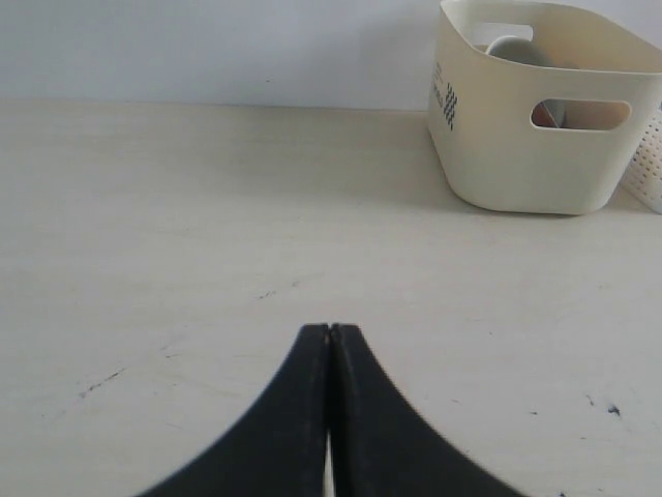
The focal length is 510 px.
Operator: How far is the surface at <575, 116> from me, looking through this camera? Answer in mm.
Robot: 494
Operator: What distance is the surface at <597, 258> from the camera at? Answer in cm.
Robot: 43.0
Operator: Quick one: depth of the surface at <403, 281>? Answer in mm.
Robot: 393
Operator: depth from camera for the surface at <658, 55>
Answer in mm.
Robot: 445
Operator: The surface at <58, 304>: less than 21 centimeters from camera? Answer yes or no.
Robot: No
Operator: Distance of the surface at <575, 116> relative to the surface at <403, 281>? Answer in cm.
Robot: 25.3
